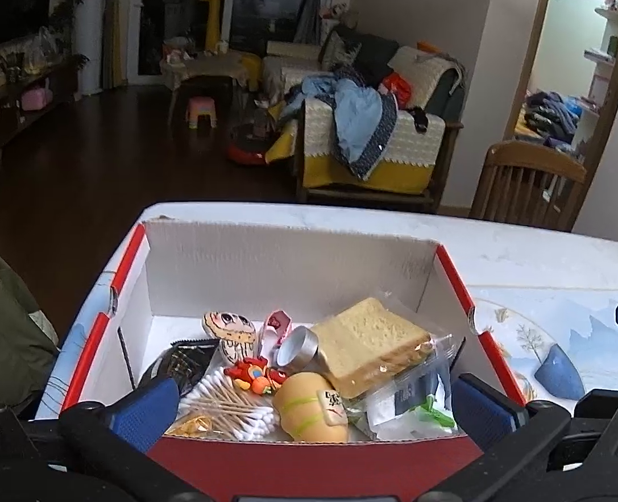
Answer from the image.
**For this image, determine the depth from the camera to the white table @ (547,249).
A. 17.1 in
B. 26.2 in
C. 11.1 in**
B. 26.2 in

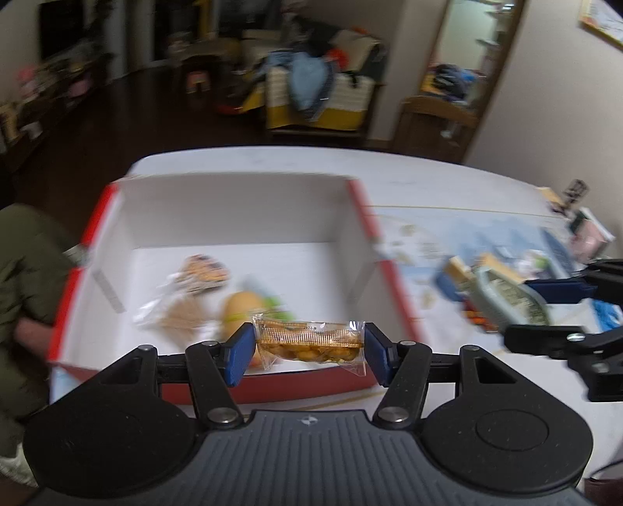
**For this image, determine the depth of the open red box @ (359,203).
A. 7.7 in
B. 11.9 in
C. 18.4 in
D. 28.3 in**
B. 11.9 in

